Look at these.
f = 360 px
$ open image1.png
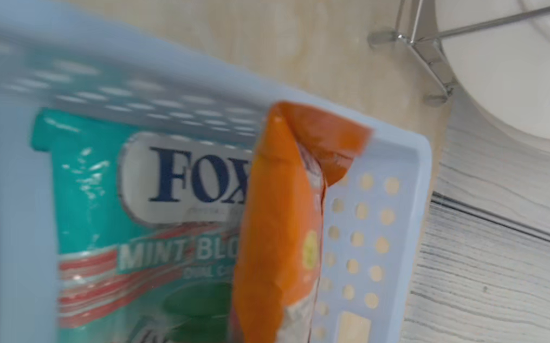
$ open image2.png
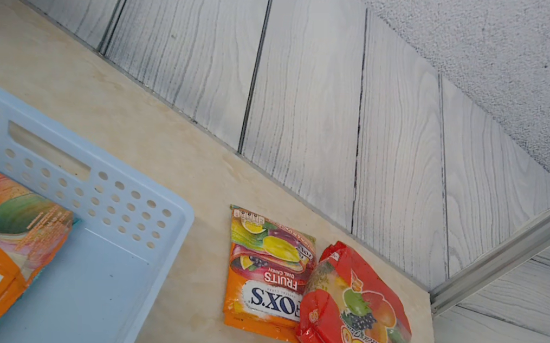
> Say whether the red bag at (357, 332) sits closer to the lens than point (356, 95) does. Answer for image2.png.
yes
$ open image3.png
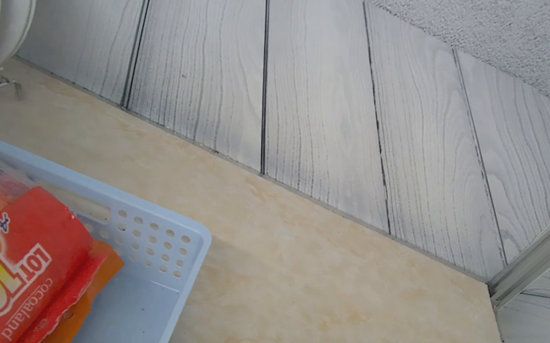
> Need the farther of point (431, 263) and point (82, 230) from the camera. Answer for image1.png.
point (431, 263)
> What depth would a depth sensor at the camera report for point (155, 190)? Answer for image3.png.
~44.9 cm
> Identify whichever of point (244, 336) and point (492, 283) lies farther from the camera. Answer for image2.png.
point (492, 283)
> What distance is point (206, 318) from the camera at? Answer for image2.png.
~34.7 cm
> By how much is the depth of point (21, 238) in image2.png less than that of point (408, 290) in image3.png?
19.0 cm
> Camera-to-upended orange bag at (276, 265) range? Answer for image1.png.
~7.5 cm
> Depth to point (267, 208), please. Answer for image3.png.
~49.4 cm
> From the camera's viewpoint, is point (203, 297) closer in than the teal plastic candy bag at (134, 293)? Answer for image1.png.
no
